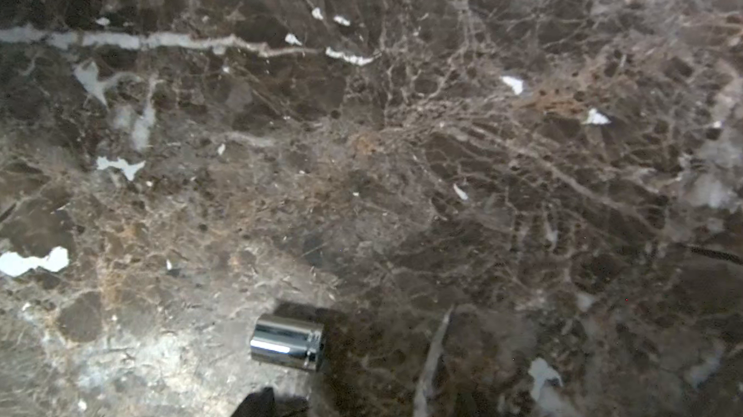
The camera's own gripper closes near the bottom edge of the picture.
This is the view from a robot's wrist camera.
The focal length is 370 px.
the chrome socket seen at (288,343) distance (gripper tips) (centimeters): 3
